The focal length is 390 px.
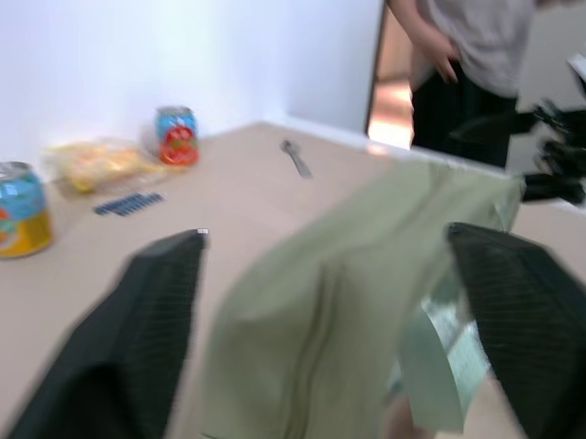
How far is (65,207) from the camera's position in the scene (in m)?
0.504

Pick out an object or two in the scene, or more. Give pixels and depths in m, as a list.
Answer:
- person (470, 41): 1.002 m

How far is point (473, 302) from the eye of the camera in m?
0.092

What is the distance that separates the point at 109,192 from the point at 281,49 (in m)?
0.530

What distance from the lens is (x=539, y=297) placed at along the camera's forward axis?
68mm

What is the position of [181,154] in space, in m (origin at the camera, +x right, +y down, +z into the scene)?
(-0.177, -0.103, 0.618)

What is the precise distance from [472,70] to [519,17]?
0.514ft

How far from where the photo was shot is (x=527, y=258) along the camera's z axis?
0.074 metres

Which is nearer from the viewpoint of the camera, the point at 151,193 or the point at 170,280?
the point at 170,280

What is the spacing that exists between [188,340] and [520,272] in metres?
0.070

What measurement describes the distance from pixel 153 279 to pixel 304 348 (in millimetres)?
65

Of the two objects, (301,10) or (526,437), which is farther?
(301,10)

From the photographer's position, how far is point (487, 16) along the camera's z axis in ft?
3.158

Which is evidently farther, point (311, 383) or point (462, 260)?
point (311, 383)

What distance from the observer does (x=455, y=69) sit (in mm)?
1068

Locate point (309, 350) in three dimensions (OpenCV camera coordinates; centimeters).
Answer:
(0.5, 4.1, 12.2)

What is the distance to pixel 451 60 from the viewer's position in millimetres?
1039

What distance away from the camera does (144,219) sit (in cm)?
48.9
